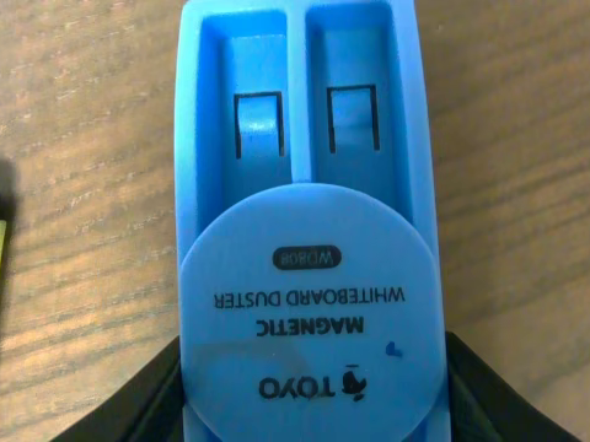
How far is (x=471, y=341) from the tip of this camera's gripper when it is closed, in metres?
0.037

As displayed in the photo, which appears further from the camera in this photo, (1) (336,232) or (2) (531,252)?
(2) (531,252)

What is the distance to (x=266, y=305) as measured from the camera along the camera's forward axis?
7.2cm

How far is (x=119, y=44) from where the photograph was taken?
0.366 feet

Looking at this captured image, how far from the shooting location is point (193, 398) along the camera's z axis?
2.84 inches

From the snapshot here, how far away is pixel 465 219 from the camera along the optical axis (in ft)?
0.322

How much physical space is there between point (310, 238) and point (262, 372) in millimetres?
25

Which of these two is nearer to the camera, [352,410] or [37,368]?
[352,410]

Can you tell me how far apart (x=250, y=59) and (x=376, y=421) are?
0.078m

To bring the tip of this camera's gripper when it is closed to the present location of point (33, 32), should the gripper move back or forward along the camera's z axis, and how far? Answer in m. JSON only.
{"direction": "forward", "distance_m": 0.020}

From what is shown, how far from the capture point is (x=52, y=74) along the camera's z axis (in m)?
0.113

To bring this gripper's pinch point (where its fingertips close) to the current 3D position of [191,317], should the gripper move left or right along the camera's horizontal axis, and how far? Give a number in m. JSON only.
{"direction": "left", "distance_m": 0.026}

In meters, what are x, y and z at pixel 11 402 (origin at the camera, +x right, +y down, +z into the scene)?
(-0.073, 0.047, 0.109)

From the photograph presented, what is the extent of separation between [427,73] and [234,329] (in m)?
0.079

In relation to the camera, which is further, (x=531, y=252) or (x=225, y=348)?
(x=531, y=252)

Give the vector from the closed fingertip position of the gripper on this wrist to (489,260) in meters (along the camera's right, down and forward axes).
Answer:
(0.042, -0.024, 0.002)

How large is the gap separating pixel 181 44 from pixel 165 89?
0.085 feet

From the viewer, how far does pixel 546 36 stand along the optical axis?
0.324 feet

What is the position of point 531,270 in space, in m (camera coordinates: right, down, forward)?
(0.060, 0.013, 0.096)

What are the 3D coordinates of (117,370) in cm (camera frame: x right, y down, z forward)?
(-4.5, 3.8, 10.6)

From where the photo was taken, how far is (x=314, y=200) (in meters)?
0.073

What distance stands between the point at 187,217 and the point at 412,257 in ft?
0.143

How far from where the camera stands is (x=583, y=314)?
94 millimetres

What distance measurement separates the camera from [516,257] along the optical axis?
96mm
